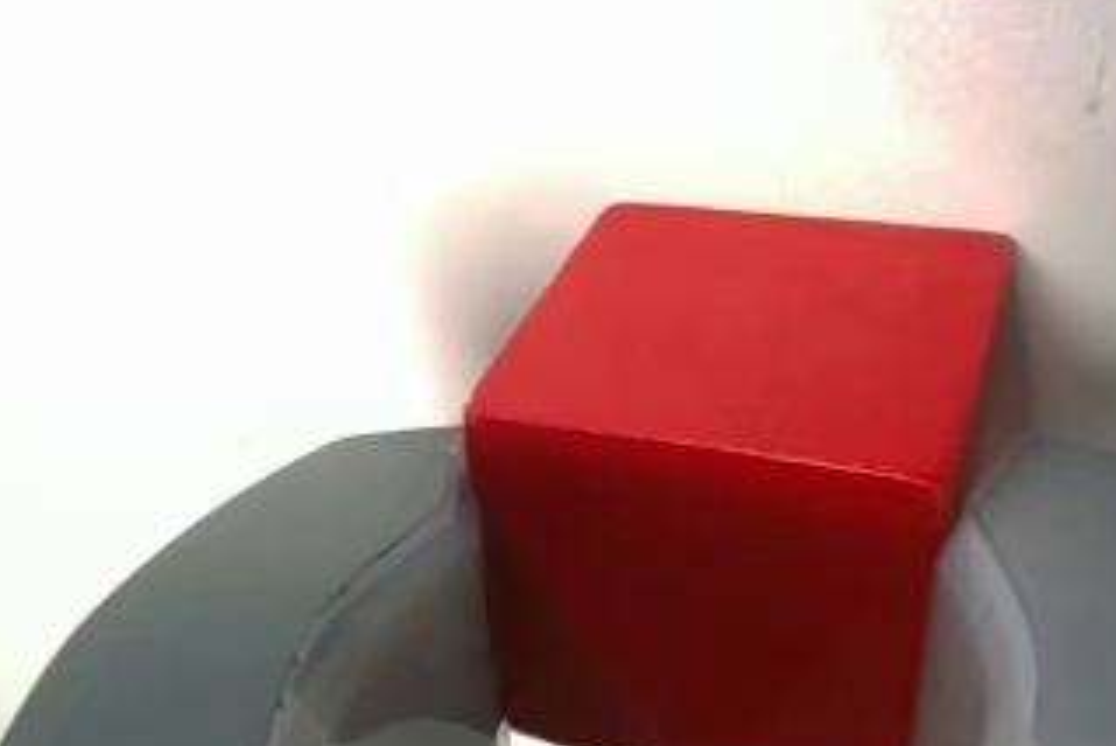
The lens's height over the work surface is 0.123 m.
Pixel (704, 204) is 0.000 m above the work surface.
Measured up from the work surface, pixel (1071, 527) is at 0.042 m.
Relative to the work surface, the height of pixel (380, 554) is 0.057 m.
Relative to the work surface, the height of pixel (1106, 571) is 0.047 m.
